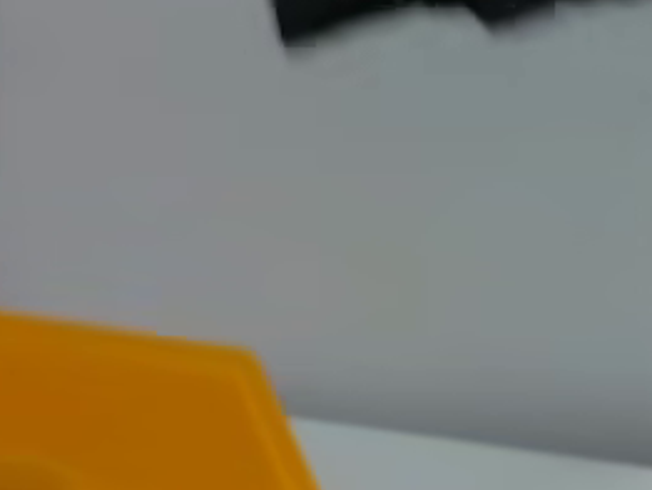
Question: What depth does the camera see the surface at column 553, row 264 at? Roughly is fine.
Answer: 0.85 metres

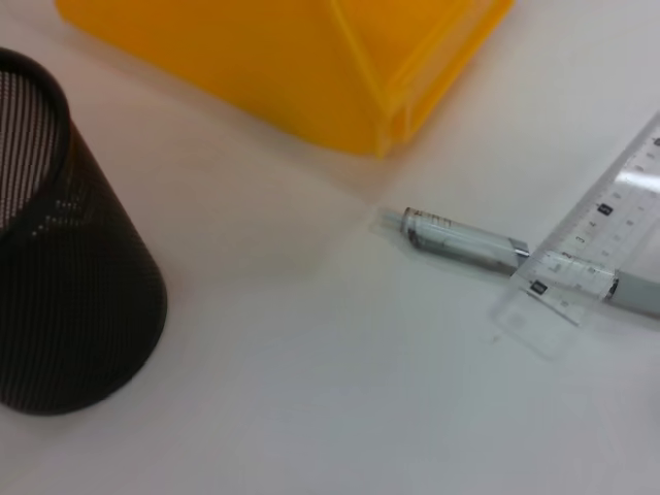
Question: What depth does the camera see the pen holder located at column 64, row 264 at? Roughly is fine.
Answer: 0.18 metres

